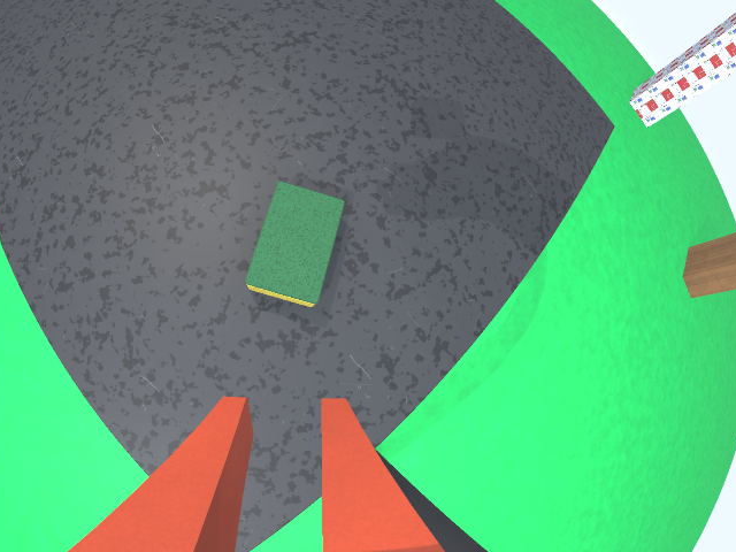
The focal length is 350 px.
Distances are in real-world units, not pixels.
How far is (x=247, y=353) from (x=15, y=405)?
4.034 feet

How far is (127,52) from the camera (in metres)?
0.309

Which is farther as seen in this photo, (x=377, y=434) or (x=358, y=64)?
(x=358, y=64)

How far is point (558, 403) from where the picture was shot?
4.106ft

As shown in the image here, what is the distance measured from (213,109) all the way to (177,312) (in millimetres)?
225

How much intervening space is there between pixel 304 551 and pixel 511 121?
1.293 meters

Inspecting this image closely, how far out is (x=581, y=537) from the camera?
1.196 meters

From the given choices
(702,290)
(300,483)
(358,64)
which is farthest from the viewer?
(702,290)

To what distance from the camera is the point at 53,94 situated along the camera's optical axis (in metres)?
0.271

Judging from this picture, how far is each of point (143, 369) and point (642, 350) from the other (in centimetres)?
214.9

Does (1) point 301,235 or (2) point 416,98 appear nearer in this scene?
(1) point 301,235

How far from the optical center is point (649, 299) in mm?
1567

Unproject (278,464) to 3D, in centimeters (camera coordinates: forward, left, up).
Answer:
(28.3, 7.9, -17.7)

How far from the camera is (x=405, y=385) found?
330 mm

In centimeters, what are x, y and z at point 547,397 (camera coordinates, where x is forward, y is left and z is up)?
(124.0, -75.1, -49.0)

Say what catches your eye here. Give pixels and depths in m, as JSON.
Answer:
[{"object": "sponge", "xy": [294, 244], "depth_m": 0.290}]

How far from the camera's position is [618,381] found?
138.5 centimetres

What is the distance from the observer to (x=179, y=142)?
0.311 metres
